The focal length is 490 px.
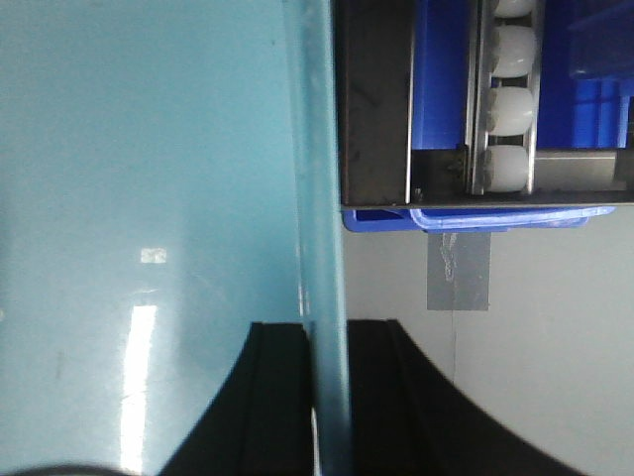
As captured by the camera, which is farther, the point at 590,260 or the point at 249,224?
the point at 590,260

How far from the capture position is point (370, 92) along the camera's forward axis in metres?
0.245

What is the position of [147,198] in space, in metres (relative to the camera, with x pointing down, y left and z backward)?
(-0.008, 0.058, -0.170)

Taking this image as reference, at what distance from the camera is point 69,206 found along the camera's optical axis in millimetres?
169

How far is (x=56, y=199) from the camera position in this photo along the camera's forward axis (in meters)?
0.169

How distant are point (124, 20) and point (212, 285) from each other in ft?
0.333

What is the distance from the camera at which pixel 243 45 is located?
183 mm

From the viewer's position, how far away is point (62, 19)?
17.9 centimetres

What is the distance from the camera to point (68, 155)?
0.553 ft

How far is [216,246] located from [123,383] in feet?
0.196

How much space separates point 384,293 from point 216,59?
88.3cm

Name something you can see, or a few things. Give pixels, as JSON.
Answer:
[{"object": "blue box", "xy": [442, 99]}]

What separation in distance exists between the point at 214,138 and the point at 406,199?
0.122 meters

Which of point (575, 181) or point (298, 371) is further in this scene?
point (575, 181)

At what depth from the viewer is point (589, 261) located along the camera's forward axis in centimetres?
102.6

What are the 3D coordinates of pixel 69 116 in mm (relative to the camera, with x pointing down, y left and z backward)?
(-35, 84, -168)

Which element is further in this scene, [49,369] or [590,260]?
[590,260]

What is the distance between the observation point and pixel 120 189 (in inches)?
6.66
